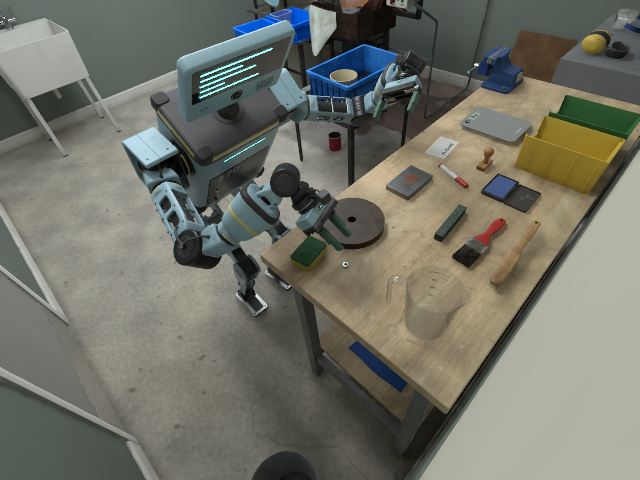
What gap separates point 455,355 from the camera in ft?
2.575

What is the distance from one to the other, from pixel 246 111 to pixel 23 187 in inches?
109.24

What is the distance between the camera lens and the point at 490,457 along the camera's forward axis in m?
0.098

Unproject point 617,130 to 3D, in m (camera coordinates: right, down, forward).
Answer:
(1.019, -0.375, 1.202)

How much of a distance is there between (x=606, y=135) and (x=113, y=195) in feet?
9.625

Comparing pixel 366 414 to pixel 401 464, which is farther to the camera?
pixel 366 414

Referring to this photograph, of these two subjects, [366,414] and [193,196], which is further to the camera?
[366,414]

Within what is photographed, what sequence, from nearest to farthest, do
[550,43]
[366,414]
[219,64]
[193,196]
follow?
[219,64], [193,196], [366,414], [550,43]

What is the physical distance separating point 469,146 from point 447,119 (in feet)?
0.653

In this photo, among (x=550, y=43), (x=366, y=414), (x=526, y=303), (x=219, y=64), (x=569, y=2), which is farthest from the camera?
(x=550, y=43)

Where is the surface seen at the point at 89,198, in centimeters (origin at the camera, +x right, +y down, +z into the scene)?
(-175.9, -31.7, 267.7)

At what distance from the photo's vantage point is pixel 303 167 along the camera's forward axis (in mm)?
2738

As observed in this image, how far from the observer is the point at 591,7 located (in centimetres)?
244.0

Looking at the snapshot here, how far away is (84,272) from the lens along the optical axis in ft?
7.178

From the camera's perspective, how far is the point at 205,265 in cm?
91.6

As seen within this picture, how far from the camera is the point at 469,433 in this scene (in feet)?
0.679

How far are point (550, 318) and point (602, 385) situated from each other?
0.171 metres

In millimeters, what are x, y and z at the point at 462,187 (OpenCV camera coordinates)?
(467, -172, 1151)

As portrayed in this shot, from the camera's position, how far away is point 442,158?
1257 mm

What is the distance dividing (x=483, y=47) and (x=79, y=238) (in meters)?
3.568

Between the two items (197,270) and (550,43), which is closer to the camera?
(197,270)

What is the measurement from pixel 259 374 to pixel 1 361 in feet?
3.157

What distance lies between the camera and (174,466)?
4.761ft
